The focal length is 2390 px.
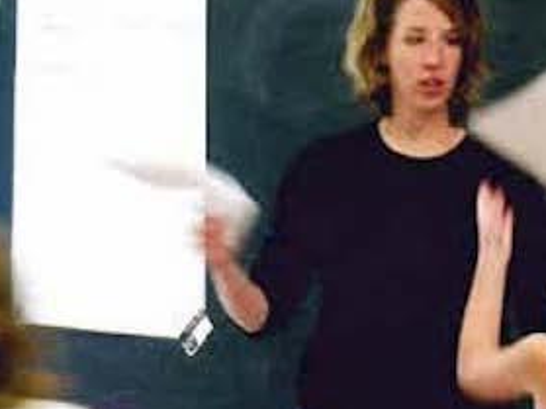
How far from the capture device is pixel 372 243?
4.65 meters

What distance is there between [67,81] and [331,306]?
875 millimetres

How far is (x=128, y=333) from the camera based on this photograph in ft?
16.8

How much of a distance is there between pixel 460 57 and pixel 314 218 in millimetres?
462

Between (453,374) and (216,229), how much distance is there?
24.8 inches

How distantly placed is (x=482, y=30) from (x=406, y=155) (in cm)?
29

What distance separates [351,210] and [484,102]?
363 millimetres

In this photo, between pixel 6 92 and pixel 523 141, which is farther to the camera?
pixel 6 92

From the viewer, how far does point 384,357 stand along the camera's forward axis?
4.64 m

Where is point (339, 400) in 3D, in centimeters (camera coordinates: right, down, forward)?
(13, 39, 471)

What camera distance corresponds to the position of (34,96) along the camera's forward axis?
528 centimetres

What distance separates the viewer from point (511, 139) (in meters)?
4.50

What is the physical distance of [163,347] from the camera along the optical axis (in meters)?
5.05

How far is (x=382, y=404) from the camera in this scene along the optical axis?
4.63m

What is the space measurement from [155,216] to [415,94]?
29.2 inches

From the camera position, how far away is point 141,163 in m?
5.06

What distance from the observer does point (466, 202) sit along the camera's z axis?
4.56 metres

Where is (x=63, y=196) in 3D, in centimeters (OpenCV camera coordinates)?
(-45, -2, 525)

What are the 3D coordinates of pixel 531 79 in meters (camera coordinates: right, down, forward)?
(0.48, -0.23, 4.46)
